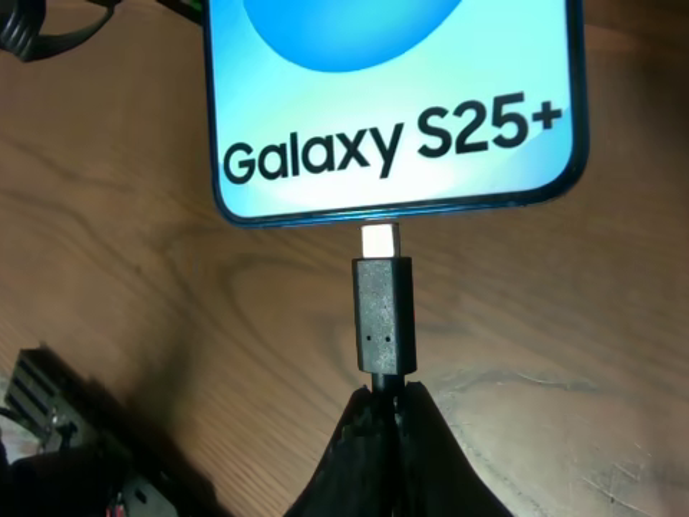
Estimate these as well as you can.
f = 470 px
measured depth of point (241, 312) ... 37.6 centimetres.
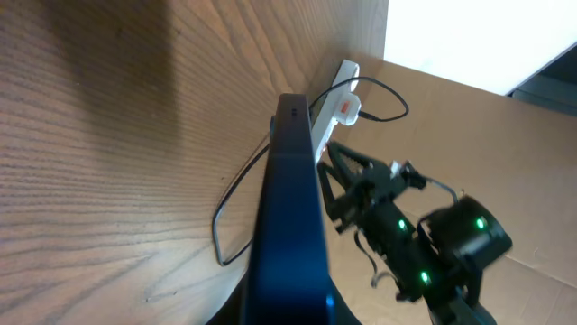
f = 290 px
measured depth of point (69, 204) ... 15.4 centimetres.
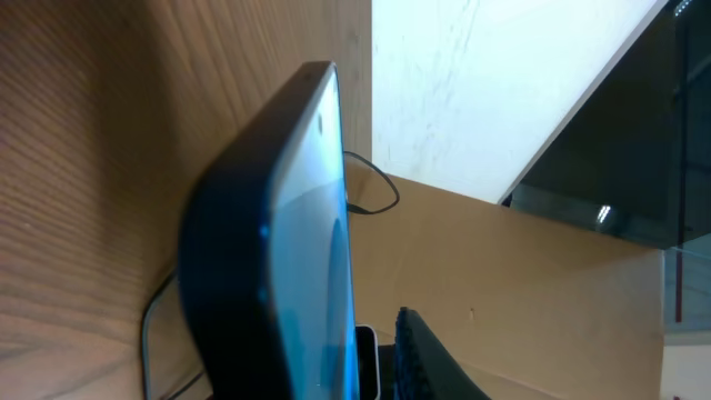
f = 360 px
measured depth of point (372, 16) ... 55.9 centimetres.
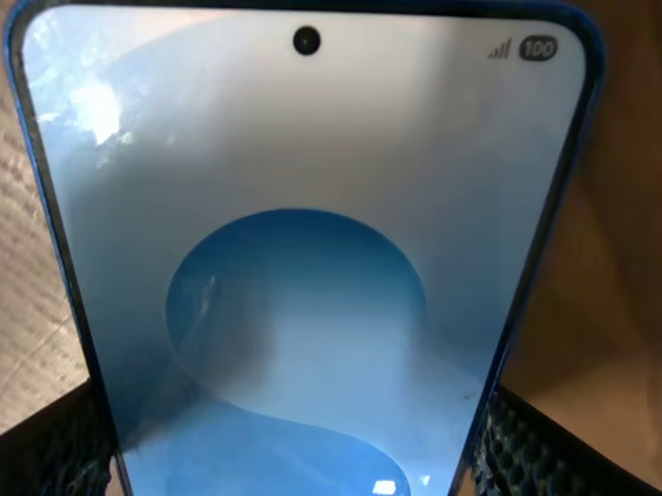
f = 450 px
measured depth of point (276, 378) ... 8.3 centimetres.
